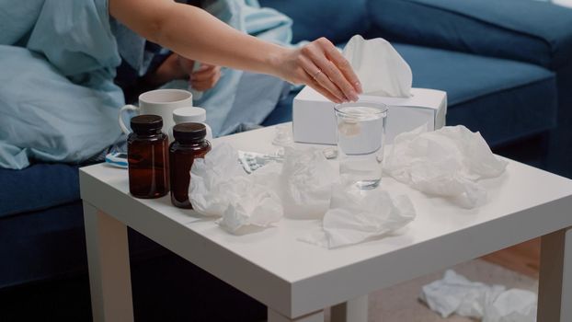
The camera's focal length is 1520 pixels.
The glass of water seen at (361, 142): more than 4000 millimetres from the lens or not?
no
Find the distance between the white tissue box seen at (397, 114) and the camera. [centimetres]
229.9 centimetres
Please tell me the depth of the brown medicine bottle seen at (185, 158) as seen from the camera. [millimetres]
2065 millimetres
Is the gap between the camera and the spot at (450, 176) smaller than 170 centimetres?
no
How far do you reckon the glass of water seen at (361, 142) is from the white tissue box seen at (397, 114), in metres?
0.221 metres
